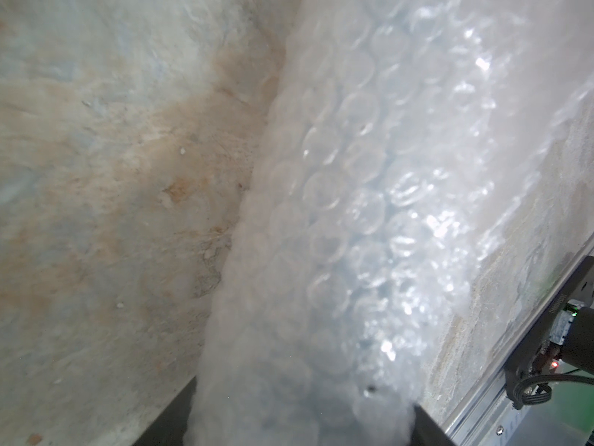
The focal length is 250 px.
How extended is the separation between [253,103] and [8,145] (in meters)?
0.066

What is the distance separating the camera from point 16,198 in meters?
0.066

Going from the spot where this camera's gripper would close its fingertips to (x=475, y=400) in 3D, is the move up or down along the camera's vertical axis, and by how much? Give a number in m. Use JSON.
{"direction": "down", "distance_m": 0.110}

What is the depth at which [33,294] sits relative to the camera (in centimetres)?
7.0

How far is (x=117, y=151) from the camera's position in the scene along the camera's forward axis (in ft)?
0.244

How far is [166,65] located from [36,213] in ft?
0.174

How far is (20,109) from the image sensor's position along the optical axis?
63 millimetres

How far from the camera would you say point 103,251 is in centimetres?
7.7

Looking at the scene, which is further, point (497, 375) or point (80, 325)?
point (497, 375)

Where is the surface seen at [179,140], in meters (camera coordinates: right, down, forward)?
(-0.038, -0.025, 0.081)

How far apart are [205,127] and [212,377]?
0.071 metres

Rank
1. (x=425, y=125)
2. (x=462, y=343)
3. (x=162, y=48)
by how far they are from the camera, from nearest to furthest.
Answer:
1. (x=425, y=125)
2. (x=162, y=48)
3. (x=462, y=343)

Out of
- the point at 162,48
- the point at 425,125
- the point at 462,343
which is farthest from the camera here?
the point at 462,343

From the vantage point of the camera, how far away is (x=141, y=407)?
8.8cm

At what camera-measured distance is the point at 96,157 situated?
0.072 meters

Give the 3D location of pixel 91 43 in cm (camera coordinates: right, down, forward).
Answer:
(-5.5, -4.5, 6.8)

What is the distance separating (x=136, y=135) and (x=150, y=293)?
4.8 cm

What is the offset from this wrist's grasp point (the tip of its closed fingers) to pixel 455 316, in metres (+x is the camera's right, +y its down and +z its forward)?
(0.123, 0.016, 0.097)

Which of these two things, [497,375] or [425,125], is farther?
[497,375]

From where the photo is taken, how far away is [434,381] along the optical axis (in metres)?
0.193

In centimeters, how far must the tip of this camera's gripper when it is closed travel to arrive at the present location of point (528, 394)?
32.6

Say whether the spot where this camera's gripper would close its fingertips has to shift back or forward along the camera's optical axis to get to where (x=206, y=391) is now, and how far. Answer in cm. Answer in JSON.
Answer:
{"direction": "back", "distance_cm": 2.9}

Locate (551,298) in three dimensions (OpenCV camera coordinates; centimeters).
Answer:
(29.1, 8.0, 28.1)

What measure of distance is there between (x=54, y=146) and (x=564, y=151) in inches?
13.13

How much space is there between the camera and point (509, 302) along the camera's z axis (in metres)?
0.236

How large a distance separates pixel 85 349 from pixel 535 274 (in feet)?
1.165

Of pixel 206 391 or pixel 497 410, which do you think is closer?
pixel 206 391
